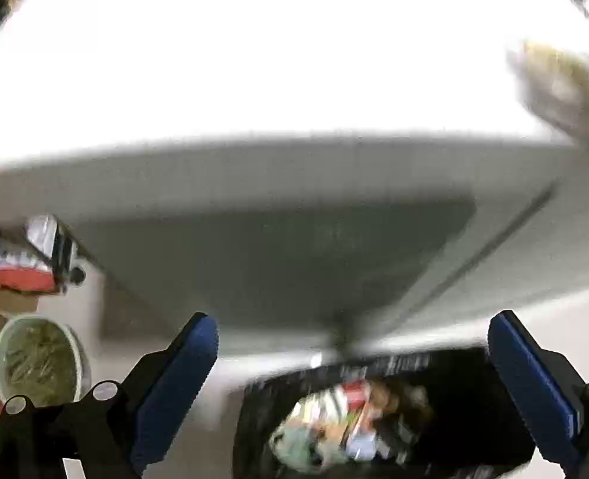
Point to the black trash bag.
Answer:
(382,433)

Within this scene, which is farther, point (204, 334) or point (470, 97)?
point (470, 97)

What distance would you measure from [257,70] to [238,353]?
2.419 ft

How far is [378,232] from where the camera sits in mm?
274

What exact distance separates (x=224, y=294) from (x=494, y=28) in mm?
342

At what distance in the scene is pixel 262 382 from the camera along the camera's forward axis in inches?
17.82

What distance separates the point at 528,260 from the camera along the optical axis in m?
0.423

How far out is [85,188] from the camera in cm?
13.3

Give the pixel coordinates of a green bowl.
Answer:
(39,359)

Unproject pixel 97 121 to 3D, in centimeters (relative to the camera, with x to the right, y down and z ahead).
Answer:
(-7.8, -4.3, 12.1)

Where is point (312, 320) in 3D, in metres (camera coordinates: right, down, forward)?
(0.026, 0.124, 0.548)

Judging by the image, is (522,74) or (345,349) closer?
(522,74)

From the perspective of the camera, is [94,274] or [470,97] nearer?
[470,97]

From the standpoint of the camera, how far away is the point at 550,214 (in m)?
0.285

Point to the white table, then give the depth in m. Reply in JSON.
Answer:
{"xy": [264, 73], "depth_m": 0.134}

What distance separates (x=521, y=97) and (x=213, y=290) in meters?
0.320

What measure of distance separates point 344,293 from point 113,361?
0.664m

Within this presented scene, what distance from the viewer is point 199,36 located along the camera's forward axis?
14.4cm

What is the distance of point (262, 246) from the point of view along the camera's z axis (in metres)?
0.275

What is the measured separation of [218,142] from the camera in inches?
4.86
